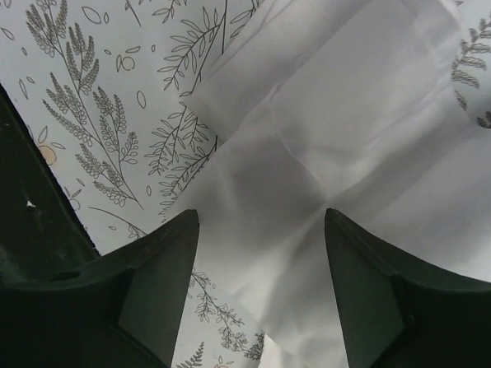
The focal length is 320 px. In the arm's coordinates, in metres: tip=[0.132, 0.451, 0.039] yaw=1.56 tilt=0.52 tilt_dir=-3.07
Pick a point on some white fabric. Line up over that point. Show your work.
White fabric: pixel (260, 203)
Going straight down, the gripper lands at: (261, 208)
Error right in the picture ~ 0.000 m
Error up in the picture ~ 0.003 m
Picture right, in the arm's axes = (cos(yaw), sin(yaw)) = (cos(1.56), sin(1.56)) = (0.011, 1.000)
Picture up, in the arm's axes = (-sin(yaw), cos(yaw)) = (-1.000, 0.011)
Move = error right * picture right + error up * picture up = 0.000 * (0.011, 1.000) + 0.003 * (-1.000, 0.011) = (-0.003, 0.000) m
New position = tip + move = (0.132, 0.451) + (-0.003, 0.000) = (0.129, 0.451) m
Distance to move = sqrt((-0.003)**2 + 0.000**2) = 0.003 m
Already lined up (within 0.02 m)? 0.003 < 0.02, so yes
